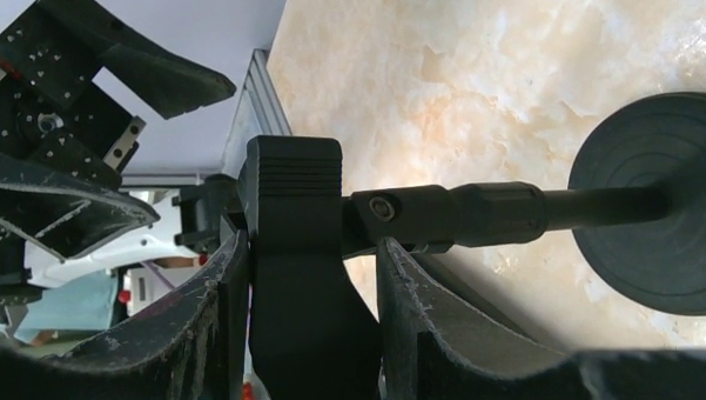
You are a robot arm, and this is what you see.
Input: i need the depth for point (95,14)
[cm]
Output: Its depth is about 28.4 centimeters.
Input: Estimate how far point (678,313) lies from point (95,14) in the physical scene. [cm]
Output: Roughly 34.8 centimeters.
Input: Is point (11,237) located more distant from the camera compared to point (187,81)?
Output: Yes.
Input: Give me the depth of point (232,385). [cm]
Output: 9.9 centimeters from the camera.
Input: how far away is point (232,385) from point (187,81)
[cm]
Output: They're about 22.6 centimeters apart.
Input: Of point (354,311) and point (647,65), which has the smaller depth?
Output: Point (354,311), I think.
Input: How far from point (354,311) is point (647,65)? [cm]
Output: I'd say 23.3 centimeters.
Input: What's the depth to point (678,313)? [cm]
Output: Somewhere near 25.1 centimeters.
